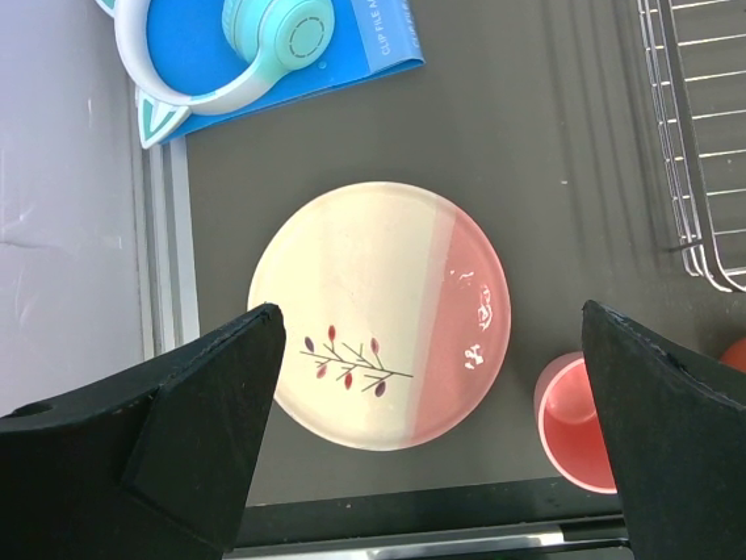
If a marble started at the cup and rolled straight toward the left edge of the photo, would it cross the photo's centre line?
Yes
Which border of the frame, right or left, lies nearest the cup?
Right
